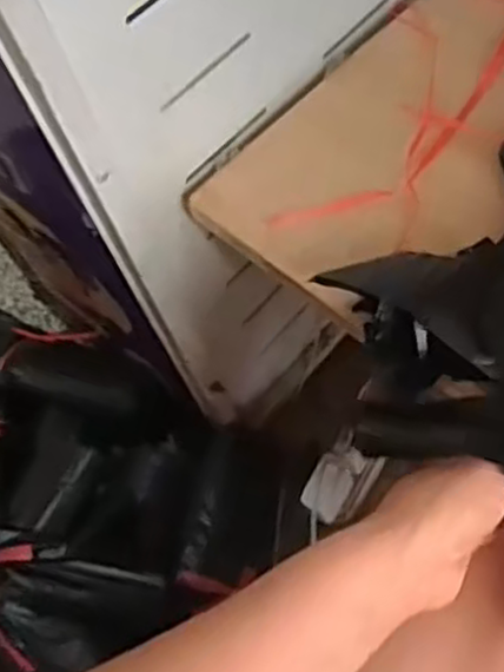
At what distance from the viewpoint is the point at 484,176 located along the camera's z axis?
0.603m

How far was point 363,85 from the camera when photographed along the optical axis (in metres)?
0.775

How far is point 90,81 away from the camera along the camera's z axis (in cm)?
51.5

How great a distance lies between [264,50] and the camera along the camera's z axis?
24.81 inches

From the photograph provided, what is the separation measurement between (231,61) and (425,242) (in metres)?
0.189

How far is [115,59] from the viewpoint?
1.709 feet

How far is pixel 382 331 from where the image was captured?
0.545 metres

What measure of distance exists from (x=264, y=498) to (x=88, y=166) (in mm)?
440

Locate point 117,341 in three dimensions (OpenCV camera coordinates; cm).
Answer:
(-14.7, 0.3, 100.5)

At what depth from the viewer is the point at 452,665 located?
0.469m

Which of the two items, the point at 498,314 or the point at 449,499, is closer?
the point at 449,499

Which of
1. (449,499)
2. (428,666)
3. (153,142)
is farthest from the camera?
(153,142)

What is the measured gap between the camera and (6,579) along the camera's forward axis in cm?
77.0

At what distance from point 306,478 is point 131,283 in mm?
327

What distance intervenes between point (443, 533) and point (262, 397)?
0.607m

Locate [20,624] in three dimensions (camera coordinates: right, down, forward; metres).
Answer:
(-0.175, 0.220, 0.733)

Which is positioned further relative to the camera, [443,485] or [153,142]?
[153,142]

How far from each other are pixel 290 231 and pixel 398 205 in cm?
8.0

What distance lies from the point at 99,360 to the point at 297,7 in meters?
0.499

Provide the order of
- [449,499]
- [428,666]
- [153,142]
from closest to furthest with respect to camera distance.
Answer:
[449,499], [428,666], [153,142]

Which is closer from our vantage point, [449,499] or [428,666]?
[449,499]

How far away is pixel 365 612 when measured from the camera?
14.96 inches

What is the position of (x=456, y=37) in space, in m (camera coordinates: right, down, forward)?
(0.161, -0.237, 0.659)
